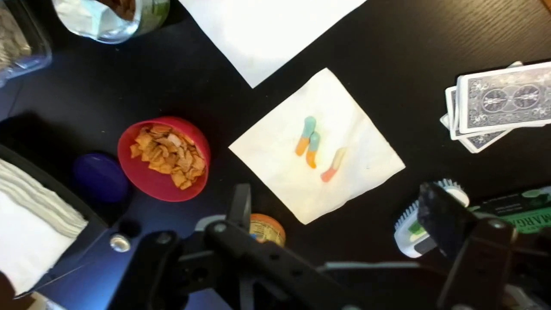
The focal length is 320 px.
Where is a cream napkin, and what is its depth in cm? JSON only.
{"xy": [280, 172], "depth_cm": 43.7}
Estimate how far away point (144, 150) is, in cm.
43.8
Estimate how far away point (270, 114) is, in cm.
39.7
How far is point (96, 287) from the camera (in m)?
0.67
